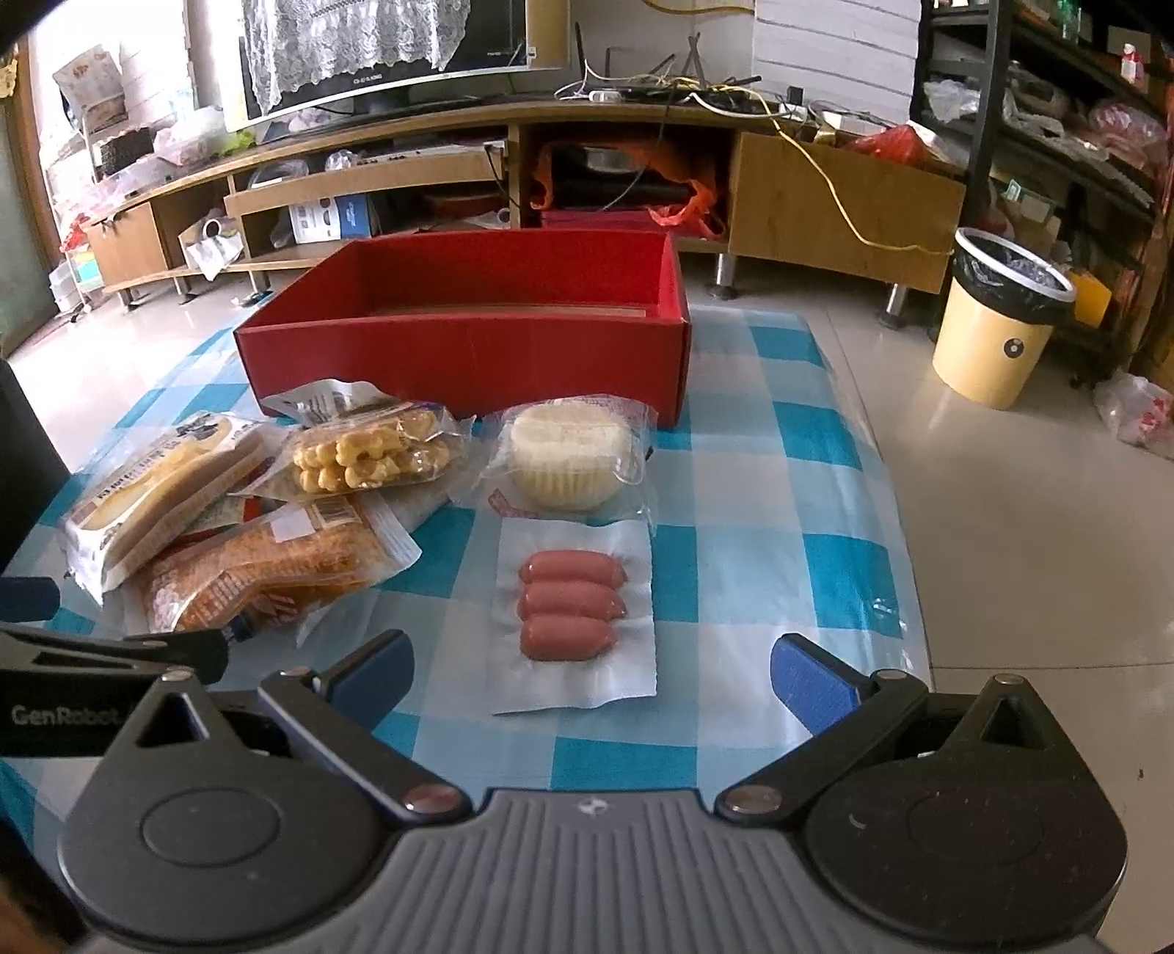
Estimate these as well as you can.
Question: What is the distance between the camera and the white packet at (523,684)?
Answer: 209mm

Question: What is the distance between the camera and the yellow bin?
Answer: 687mm

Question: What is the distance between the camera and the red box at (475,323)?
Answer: 275mm

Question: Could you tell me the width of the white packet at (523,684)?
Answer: 69mm

